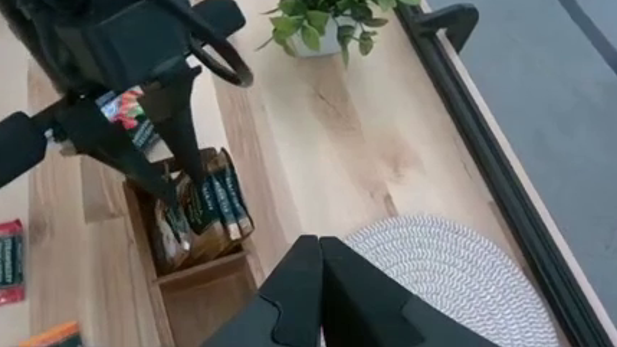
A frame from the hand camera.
How far off is the point at (x=522, y=190) from whoever took this picture?
Answer: approximately 42.9 cm
Is the point at (x=143, y=303) or is the point at (x=557, y=205) the farther one from the camera?
Answer: the point at (x=557, y=205)
How far from the camera would you say the point at (x=118, y=3) is?
Answer: approximately 21.3 cm
which of the point at (x=505, y=82) and the point at (x=246, y=232) does the camera see from farther away
Answer: the point at (x=505, y=82)
Next, the distance between the point at (x=577, y=66) and the point at (x=118, y=3).
Answer: approximately 193.8 cm
The point at (x=577, y=66) — depth?
Answer: approximately 179.3 cm
